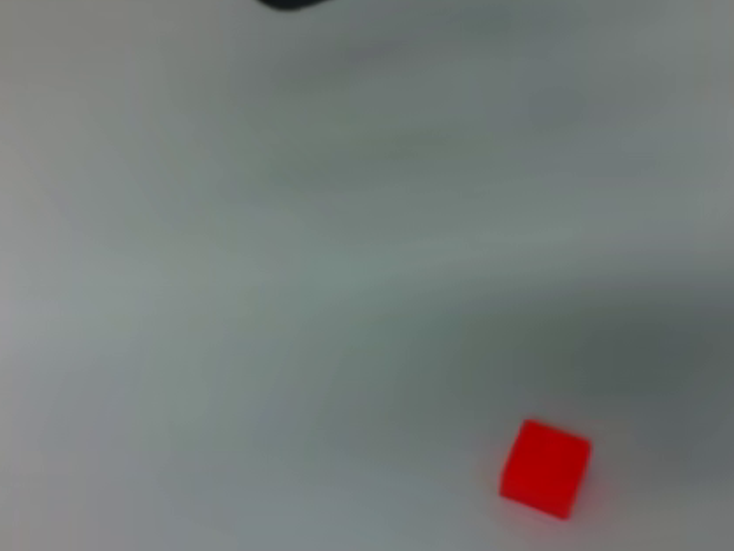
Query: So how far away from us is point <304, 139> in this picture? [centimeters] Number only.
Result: 29.8
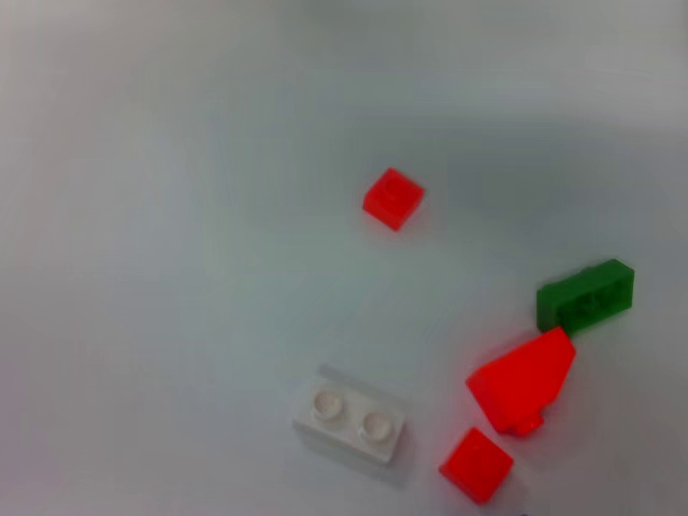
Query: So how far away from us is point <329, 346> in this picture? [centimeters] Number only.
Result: 21.2
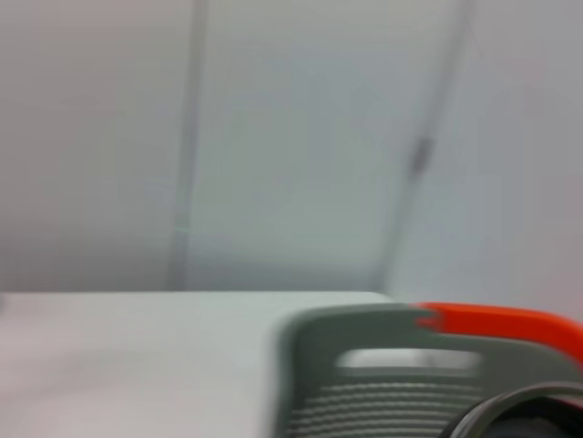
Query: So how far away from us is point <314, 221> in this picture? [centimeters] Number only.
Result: 75.4
